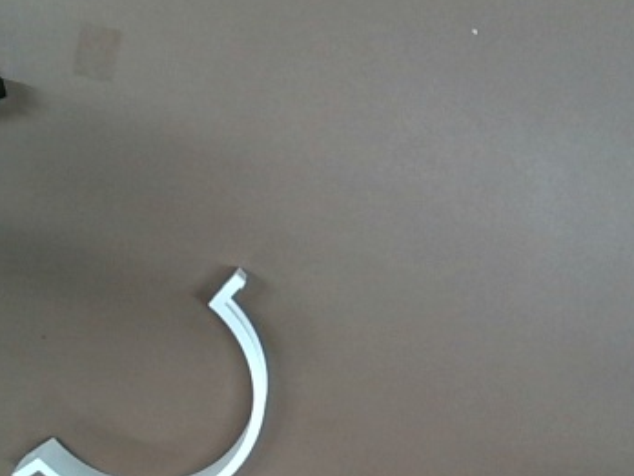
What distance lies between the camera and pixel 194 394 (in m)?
0.444

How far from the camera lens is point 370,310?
440 mm

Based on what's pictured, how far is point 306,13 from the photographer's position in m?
0.416

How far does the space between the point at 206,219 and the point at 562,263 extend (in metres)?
0.220

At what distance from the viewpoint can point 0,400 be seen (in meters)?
0.441

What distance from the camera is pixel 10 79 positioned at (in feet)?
1.366

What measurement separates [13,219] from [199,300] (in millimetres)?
121

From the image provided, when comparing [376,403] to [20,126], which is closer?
[20,126]

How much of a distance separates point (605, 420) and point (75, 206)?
363 mm

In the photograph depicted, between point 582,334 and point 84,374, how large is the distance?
318 mm

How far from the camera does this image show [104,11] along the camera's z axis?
1.355ft

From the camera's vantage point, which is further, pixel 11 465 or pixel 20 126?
pixel 11 465

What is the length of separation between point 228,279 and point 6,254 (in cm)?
13.7

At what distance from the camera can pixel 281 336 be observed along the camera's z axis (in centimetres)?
44.1

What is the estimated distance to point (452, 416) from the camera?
451mm

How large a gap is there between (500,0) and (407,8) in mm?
53

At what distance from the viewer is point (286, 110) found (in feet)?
1.388

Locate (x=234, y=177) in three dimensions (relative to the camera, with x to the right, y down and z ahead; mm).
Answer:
(-49, -35, 427)

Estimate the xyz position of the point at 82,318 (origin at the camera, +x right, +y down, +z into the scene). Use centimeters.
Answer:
(-14.6, 5.0, 43.6)

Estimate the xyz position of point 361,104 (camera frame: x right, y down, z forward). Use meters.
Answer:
(0.026, -0.076, 0.424)
